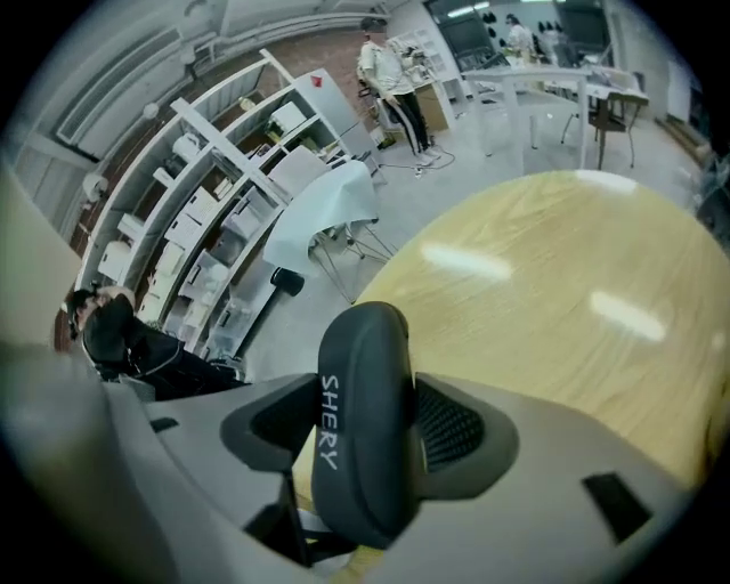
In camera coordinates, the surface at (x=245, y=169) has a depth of 113 cm.
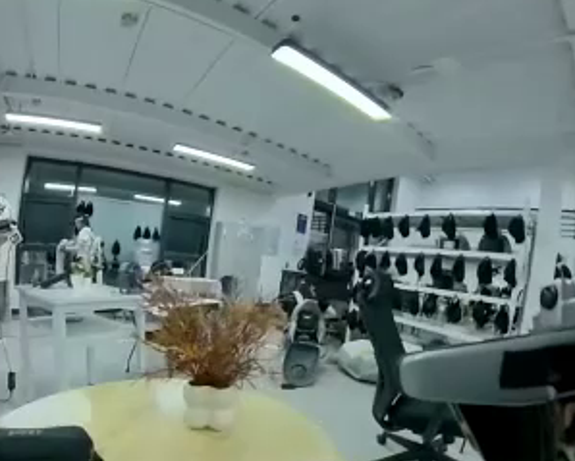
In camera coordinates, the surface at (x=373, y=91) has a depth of 272 cm.
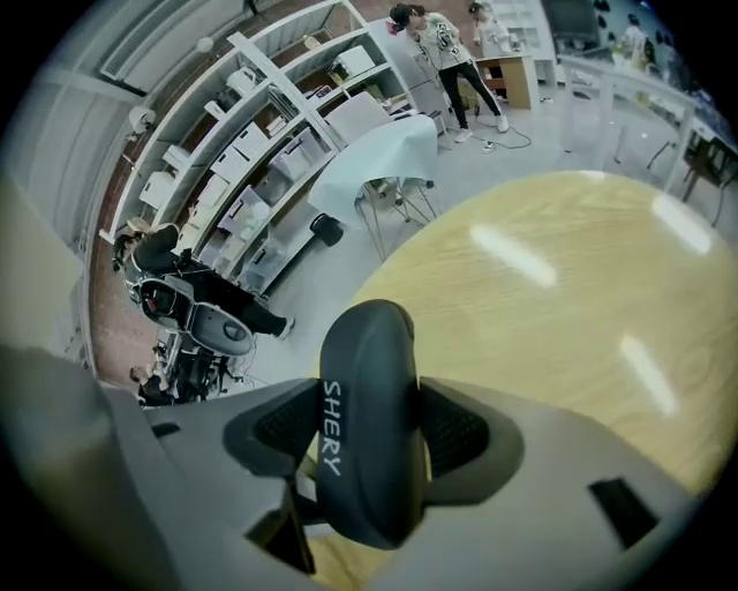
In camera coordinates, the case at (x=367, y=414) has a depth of 7 cm.
